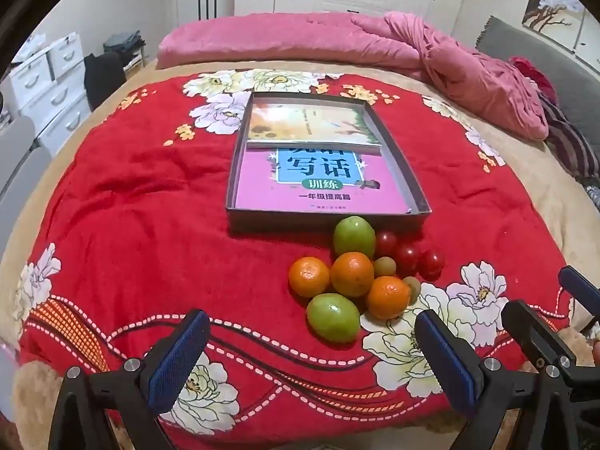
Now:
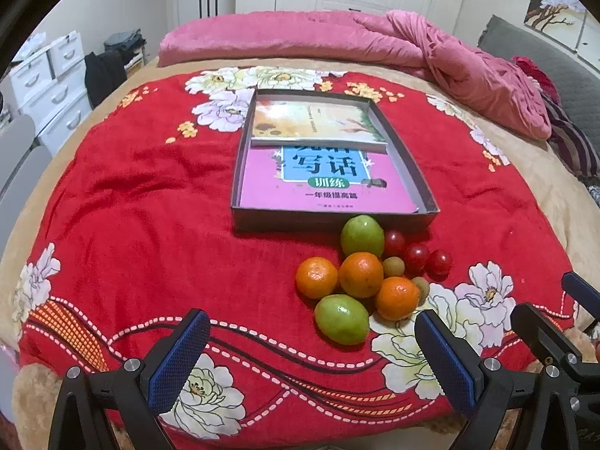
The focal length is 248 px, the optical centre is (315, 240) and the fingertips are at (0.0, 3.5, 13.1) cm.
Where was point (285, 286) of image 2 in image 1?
[278, 284]
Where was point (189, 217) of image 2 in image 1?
[185, 218]
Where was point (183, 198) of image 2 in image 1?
[180, 200]
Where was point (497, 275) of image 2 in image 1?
[490, 275]
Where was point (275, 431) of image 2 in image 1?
[269, 427]
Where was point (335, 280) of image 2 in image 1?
[327, 279]
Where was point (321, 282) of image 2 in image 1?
[313, 281]
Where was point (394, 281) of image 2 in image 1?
[385, 280]
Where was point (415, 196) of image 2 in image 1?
[408, 197]
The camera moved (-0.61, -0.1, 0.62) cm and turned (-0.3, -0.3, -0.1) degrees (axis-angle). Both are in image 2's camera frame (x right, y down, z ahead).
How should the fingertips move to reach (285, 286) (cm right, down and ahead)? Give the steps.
Same point in image 1: (278, 284)
Lens distortion: small
Corrected for the turn = (278, 284) rotated by (0.3, 0.3, 0.1) degrees = (279, 283)
Disparity in x = 279 − 285 = -6 px, too small to triangulate
Estimated depth ≈ 22.4 cm
Right of the camera = (x − centre x) × depth / focal length = (285 − 315) × 22.4 / 248 = -2.7 cm
Down from the camera = (y − centre y) × depth / focal length = (286 − 240) × 22.4 / 248 = 4.2 cm
Offset = (right, down, depth) − fingertips = (-2.7, 4.2, 22.4) − (0.0, 3.5, 13.1) = (-2.7, 0.7, 9.3) cm
Between the fingers? no
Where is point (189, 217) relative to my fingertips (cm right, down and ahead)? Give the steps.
Same point in image 1: (185, 218)
Lens distortion: too large to triangulate
Estimated depth ≈ 24.8 cm
Right of the camera ≈ -13.9 cm
Down from the camera ≈ -2.6 cm
Offset = (right, down, depth) − fingertips = (-13.9, -2.6, 24.8) − (0.0, 3.5, 13.1) = (-13.9, -6.1, 11.7) cm
Between the fingers? no
